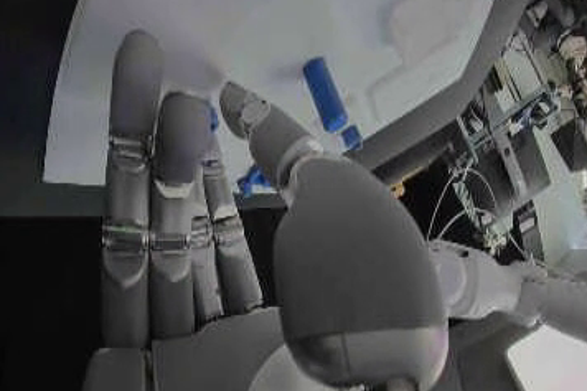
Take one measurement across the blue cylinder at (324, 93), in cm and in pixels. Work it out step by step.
True span ~ 4.0 cm
Edges: (312, 60), (338, 128)
Apparent span = sqrt((338 - 312)**2 + (128 - 60)**2) = 73 px
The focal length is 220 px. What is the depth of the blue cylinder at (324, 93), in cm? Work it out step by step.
Depth = focal length * true span / apparent span = 220 * 4.0 / 73 = 12.1 cm
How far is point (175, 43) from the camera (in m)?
0.102
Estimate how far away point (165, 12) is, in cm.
8.5
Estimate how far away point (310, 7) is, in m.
0.111
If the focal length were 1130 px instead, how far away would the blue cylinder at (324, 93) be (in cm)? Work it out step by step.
Depth = focal length * true span / apparent span = 1130 * 4.0 / 73 = 61.9 cm
